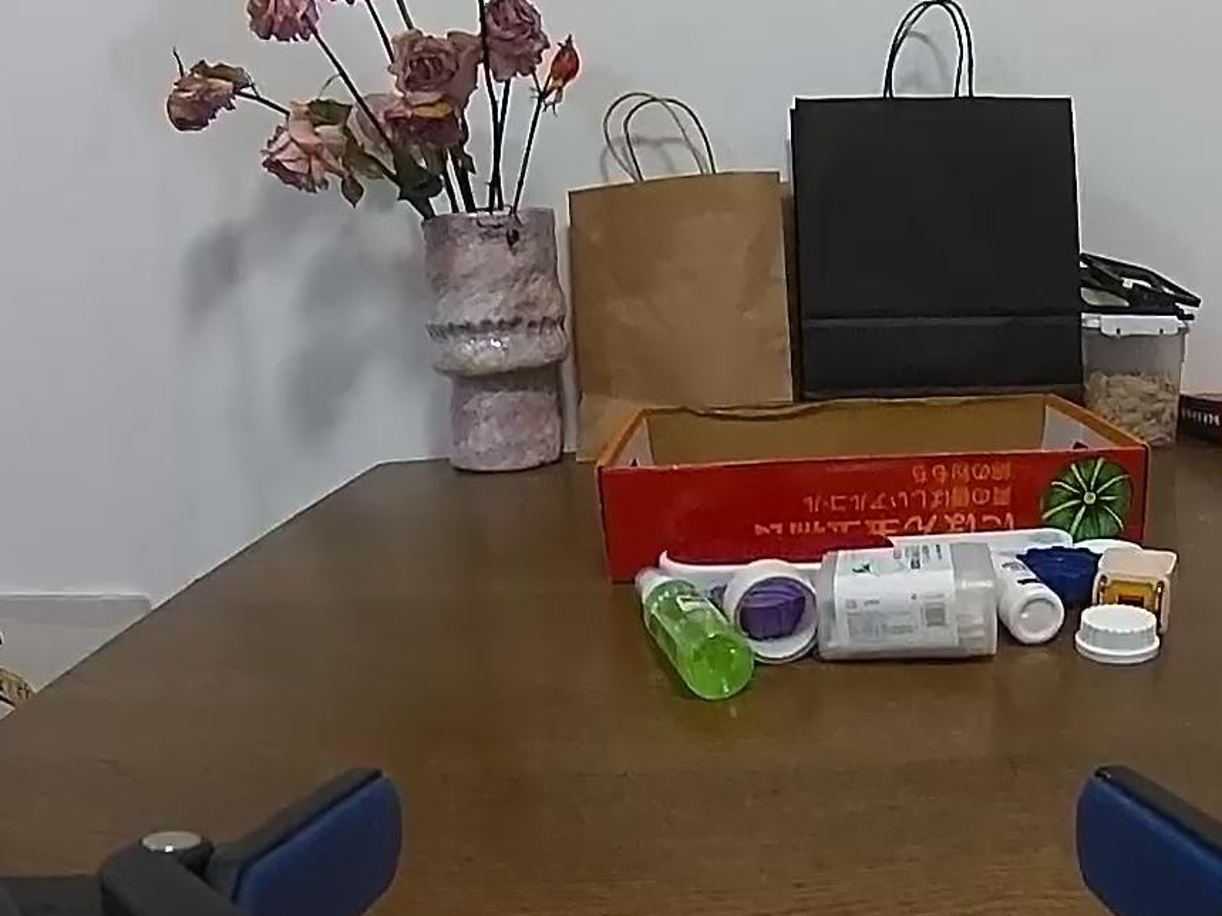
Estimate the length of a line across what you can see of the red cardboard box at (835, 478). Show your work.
Actual size ≈ 32.6 cm
Opposite edges: (600, 497), (1147, 455)
Size in the image = sqrt((1147 - 600)^2 + (497 - 455)^2) = 549 px
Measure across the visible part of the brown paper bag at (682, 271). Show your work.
Actual size ≈ 20.8 cm
Opposite edges: (571, 276), (786, 267)
Size in the image = sqrt((786 - 571)^2 + (276 - 267)^2) = 215 px
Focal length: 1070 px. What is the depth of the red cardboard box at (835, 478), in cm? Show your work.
Distance = focal length * actual size / size in the image = 1070 * 32.6 / 549 = 63.5 cm
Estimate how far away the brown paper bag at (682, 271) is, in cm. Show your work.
Distance = focal length * actual size / size in the image = 1070 * 20.8 / 215 = 103.5 cm
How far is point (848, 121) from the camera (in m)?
0.891
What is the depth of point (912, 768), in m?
0.395
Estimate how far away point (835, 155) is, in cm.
89.9
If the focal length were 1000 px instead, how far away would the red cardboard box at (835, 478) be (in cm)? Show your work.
Distance = focal length * actual size / size in the image = 1000 * 32.6 / 549 = 59.4 cm
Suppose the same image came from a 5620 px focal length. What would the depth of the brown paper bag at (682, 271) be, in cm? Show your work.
Distance = focal length * actual size / size in the image = 5620 * 20.8 / 215 = 543.7 cm
